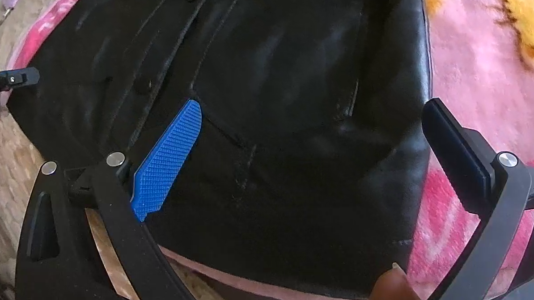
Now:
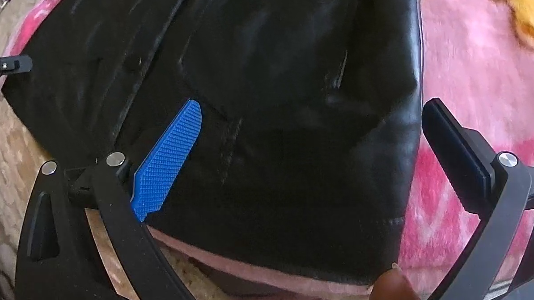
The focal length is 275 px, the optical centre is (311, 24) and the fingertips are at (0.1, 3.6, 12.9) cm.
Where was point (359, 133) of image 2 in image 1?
[371, 161]
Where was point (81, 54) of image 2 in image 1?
[89, 72]
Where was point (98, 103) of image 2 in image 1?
[108, 124]
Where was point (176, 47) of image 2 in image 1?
[187, 72]
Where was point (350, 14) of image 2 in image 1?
[360, 40]
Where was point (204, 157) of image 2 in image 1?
[217, 180]
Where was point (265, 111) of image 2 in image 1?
[279, 139]
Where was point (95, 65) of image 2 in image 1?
[103, 84]
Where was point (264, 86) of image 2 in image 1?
[277, 114]
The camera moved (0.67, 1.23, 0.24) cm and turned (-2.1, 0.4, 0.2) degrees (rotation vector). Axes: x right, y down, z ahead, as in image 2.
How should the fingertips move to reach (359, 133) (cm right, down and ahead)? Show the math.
Match in image 1: (371, 161)
Lens distortion: too large to triangulate
Estimated depth: about 13.8 cm
Right of the camera: about 2.6 cm
Down from the camera: about 5.8 cm
From the fingertips = (right, down, depth) - fingertips = (2.6, 5.8, 13.8) - (0.1, 3.6, 12.9) = (2.5, 2.2, 0.9) cm
Between the fingers? no
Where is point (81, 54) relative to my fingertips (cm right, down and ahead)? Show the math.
Match in image 1: (89, 72)
Lens distortion: too large to triangulate
Estimated depth: about 21.3 cm
Right of the camera: about -24.2 cm
Down from the camera: about 3.1 cm
From the fingertips = (right, down, depth) - fingertips = (-24.2, 3.1, 21.3) - (0.1, 3.6, 12.9) = (-24.3, -0.5, 8.4) cm
Between the fingers? no
